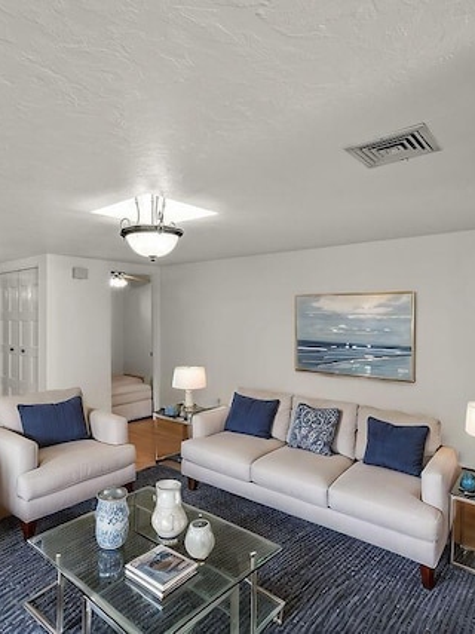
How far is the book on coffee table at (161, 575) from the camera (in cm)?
193.0
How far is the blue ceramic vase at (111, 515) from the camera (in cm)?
215.2
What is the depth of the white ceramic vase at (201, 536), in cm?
205.1
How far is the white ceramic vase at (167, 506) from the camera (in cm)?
223.8
